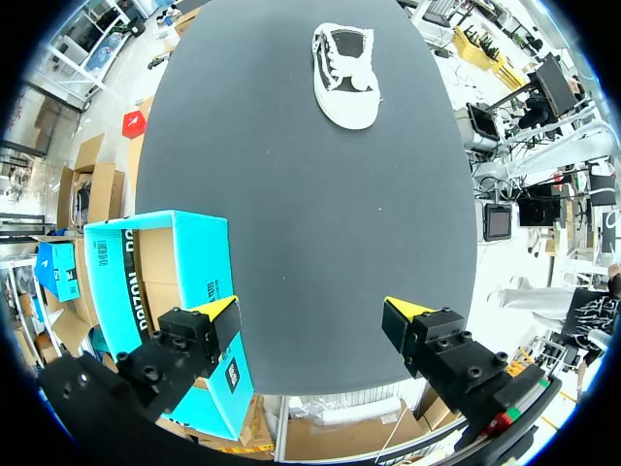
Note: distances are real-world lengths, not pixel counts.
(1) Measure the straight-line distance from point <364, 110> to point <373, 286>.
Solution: 28.5 cm.
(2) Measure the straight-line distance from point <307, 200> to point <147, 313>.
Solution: 39.8 cm.
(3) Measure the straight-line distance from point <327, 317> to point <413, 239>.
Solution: 19.5 cm.
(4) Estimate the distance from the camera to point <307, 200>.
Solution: 31.2 cm.
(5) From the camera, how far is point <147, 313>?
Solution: 29.2 cm.
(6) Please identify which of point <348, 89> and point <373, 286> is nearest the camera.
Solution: Point <348, 89>.
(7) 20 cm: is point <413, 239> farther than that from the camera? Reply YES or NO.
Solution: YES.
